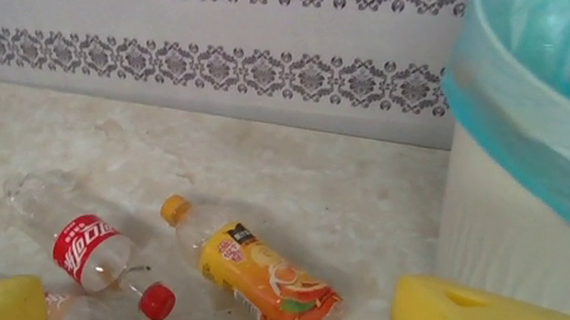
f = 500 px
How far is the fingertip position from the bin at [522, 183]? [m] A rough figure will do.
0.21 m, roughly.

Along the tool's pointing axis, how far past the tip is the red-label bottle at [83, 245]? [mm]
Around 303 mm to go.

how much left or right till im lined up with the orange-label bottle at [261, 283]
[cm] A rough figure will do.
4 cm right, roughly.

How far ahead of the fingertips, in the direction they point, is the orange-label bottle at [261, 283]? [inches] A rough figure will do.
Around 10 in forward.

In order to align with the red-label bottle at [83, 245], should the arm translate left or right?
Easy: left.

